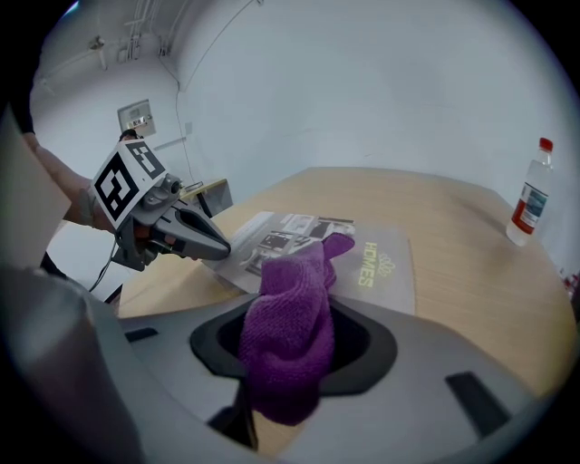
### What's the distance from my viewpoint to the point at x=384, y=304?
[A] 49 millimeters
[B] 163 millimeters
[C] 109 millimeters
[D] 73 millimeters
C

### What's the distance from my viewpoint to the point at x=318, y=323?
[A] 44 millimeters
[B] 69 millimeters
B

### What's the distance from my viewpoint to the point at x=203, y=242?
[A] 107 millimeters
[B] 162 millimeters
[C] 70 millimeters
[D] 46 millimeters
B

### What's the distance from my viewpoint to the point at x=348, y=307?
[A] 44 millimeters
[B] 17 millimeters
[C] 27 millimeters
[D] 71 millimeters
D

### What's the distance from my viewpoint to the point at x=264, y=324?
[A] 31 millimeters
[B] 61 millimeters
B

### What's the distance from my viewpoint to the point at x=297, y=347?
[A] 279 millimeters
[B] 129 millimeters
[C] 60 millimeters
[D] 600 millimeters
C

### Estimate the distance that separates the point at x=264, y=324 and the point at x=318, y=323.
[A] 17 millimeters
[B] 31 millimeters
B

